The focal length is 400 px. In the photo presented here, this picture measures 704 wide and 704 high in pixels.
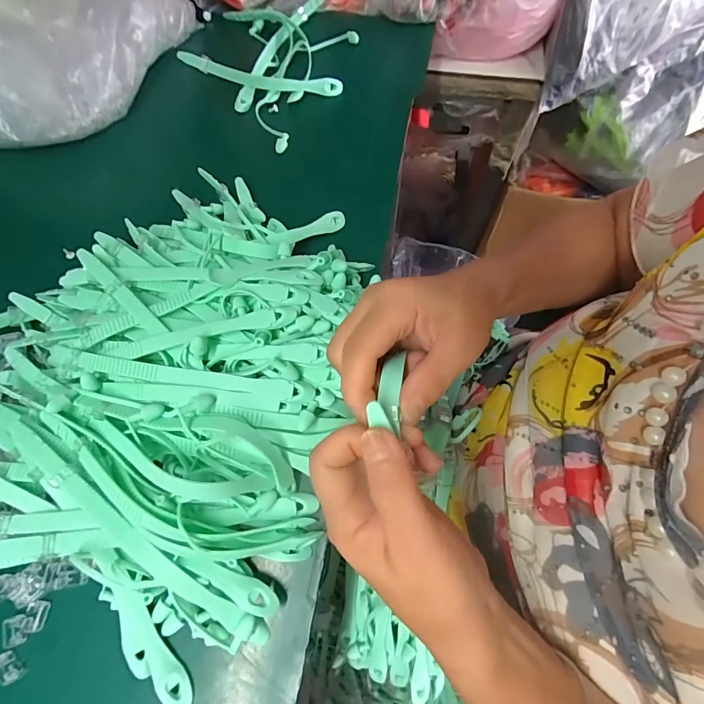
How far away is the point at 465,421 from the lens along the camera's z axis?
370 millimetres

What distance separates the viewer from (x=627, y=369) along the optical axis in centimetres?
21.8

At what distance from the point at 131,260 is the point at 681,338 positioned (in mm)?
380

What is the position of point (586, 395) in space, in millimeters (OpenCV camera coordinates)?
(146, 27, 247)

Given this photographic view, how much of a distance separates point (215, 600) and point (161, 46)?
58.0 cm

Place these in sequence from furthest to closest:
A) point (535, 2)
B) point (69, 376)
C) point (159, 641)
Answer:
point (535, 2), point (69, 376), point (159, 641)

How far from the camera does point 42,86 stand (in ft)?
1.272

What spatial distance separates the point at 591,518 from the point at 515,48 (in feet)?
2.161

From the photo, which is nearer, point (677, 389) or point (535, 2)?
point (677, 389)

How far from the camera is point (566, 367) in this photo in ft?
0.902

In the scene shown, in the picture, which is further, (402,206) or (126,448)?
(402,206)

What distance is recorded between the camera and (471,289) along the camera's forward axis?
0.231 metres

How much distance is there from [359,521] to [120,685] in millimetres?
202

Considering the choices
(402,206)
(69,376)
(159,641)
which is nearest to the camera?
(159,641)

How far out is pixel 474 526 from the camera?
1.081 feet

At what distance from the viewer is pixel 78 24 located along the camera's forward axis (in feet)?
1.292

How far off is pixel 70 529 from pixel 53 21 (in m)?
0.456

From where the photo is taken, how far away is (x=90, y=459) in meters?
0.266

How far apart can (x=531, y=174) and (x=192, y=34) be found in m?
0.647

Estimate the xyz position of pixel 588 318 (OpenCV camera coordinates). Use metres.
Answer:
(0.174, -0.025, 0.292)

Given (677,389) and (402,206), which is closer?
(677,389)

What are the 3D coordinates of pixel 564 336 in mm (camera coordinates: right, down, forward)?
(156, -11, 291)

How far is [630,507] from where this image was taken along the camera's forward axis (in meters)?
0.199
